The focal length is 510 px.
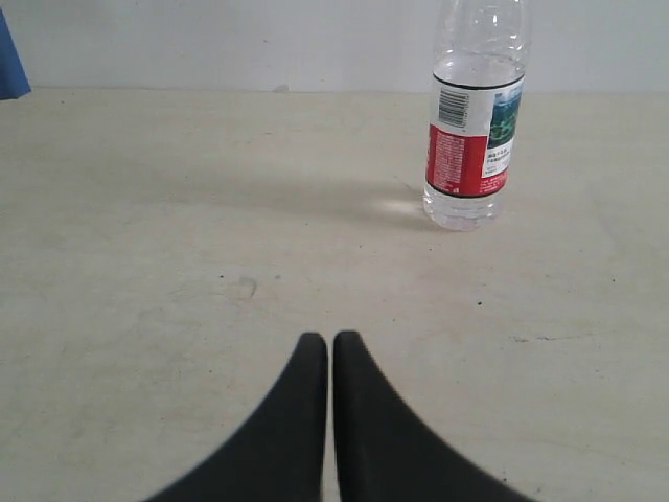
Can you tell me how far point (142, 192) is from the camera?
50.9cm

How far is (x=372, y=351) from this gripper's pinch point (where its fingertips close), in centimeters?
22.0

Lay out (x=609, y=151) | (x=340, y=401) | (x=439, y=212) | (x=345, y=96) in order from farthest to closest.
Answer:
(x=345, y=96) > (x=609, y=151) > (x=439, y=212) > (x=340, y=401)

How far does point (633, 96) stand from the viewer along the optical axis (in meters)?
0.615

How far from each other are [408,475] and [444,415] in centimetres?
24.8

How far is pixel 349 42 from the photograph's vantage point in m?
0.633

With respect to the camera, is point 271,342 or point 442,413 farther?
point 271,342

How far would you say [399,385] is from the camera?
1.024ft

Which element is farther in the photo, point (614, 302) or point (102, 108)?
point (102, 108)

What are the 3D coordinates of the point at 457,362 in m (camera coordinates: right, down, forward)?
(0.078, 0.084, 0.324)

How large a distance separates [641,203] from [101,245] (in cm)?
46.3

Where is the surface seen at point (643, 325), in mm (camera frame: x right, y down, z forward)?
(202, 63, 338)

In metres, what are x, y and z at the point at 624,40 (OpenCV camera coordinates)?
(0.323, -0.208, 0.575)

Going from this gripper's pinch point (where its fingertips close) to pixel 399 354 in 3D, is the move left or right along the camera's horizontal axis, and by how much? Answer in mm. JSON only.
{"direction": "right", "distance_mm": 44}

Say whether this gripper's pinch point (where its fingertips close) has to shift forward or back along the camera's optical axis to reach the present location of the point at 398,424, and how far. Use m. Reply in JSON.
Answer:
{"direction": "back", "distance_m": 0.042}

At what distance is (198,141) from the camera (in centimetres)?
59.2

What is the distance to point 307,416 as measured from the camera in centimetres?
8.1

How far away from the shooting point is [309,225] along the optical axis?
0.450m

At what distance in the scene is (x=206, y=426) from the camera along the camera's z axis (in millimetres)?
299

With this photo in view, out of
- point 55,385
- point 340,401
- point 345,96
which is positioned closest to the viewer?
point 340,401

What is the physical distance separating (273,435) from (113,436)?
0.265 m

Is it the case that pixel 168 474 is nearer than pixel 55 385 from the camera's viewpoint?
Yes

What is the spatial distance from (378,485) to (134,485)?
260mm

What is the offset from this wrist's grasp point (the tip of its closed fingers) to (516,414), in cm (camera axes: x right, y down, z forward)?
(10.4, 7.3, 17.3)

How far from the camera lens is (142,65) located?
2.315ft

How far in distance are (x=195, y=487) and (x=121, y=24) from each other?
726 millimetres

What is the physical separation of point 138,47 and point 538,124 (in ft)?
1.690
